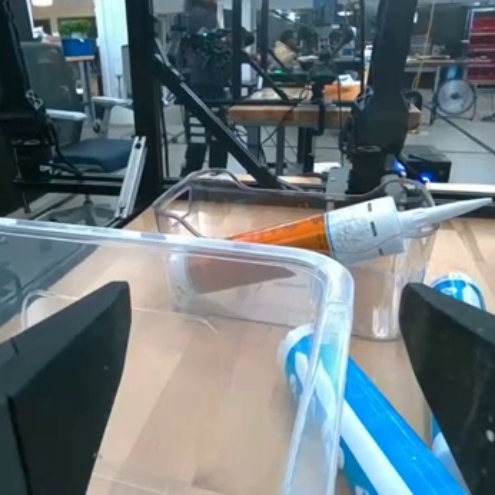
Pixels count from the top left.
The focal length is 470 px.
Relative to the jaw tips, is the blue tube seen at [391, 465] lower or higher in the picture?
The blue tube seen at [391, 465] is lower in the picture.
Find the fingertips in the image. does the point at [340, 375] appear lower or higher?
The point at [340, 375] is lower in the image.
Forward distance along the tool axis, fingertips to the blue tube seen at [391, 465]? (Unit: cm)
About 8.8 cm, forward only.
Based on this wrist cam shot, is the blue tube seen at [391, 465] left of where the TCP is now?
No.
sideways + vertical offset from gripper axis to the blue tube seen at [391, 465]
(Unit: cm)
It's 8.0 cm right and 14.0 cm down.
